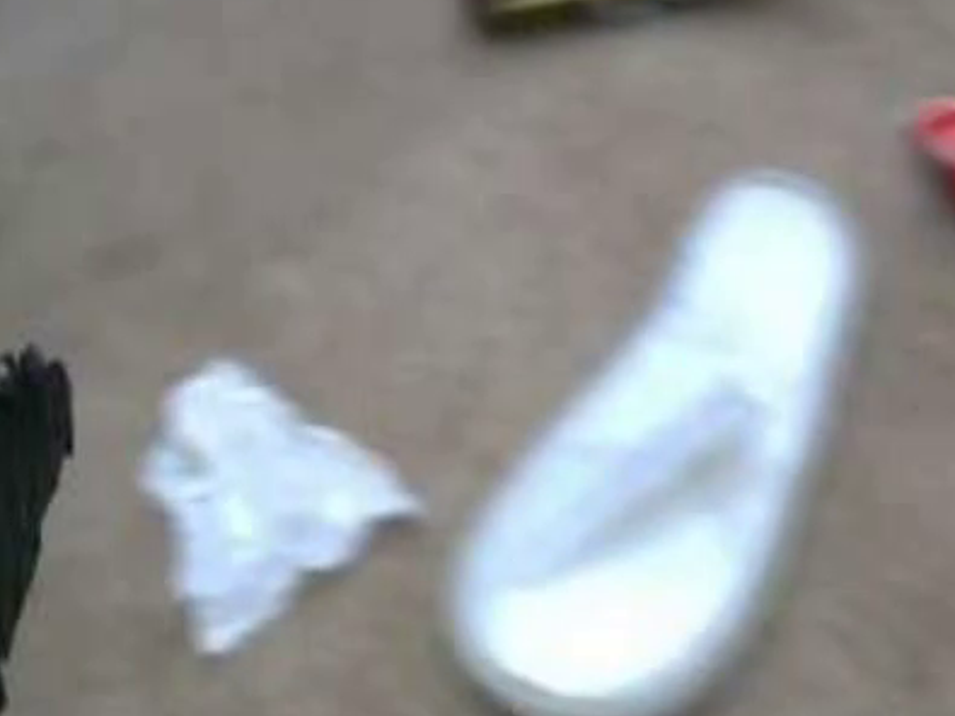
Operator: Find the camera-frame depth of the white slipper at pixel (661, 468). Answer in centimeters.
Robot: 45.8 centimeters
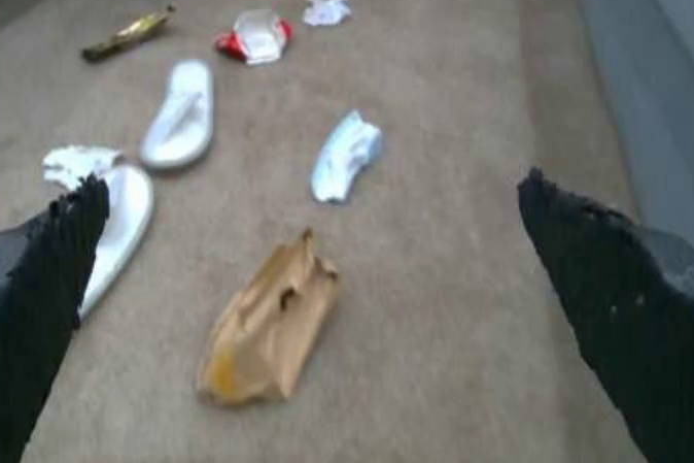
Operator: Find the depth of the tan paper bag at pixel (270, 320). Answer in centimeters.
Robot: 51.9 centimeters
